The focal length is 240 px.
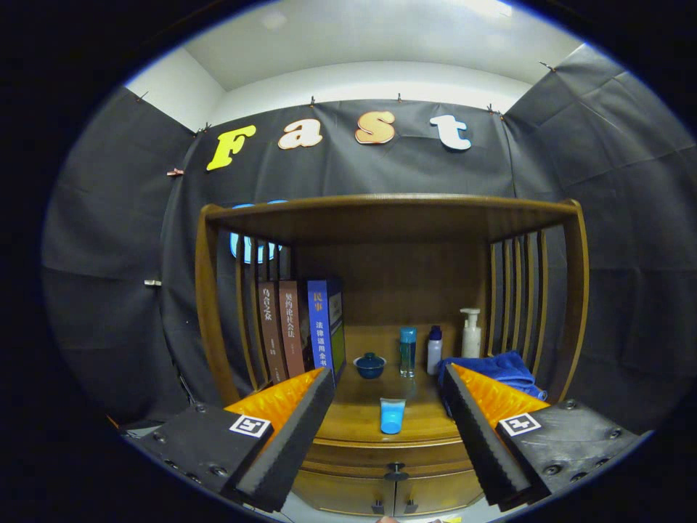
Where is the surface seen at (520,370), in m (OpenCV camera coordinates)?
(0.327, 0.246, 0.327)

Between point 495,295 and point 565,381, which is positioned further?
point 495,295

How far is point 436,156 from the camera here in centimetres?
84.7

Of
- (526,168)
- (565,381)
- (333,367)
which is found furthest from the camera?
(526,168)

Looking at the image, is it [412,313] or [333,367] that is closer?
[333,367]

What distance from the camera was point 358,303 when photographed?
657 mm

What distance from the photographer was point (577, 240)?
0.767 ft

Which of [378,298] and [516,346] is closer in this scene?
[516,346]

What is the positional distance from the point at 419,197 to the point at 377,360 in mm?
452

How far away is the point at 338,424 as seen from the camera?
0.331 metres

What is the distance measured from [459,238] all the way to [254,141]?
1.092 metres

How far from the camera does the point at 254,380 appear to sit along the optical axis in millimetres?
403

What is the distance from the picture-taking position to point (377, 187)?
886 mm

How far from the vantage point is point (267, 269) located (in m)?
0.527

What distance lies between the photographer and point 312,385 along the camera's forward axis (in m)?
0.114

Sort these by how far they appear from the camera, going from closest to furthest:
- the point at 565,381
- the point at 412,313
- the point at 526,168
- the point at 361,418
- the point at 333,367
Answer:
1. the point at 565,381
2. the point at 361,418
3. the point at 333,367
4. the point at 412,313
5. the point at 526,168

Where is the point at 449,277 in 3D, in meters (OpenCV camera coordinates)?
(0.280, 0.052, 0.622)

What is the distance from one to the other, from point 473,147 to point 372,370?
1.049 meters

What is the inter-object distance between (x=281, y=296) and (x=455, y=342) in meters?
0.492

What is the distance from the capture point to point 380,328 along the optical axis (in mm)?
638

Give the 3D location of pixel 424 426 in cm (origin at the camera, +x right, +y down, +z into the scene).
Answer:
(11.5, 32.6, 30.0)

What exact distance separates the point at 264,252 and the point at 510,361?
2.003 ft

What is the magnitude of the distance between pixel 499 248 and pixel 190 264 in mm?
1387
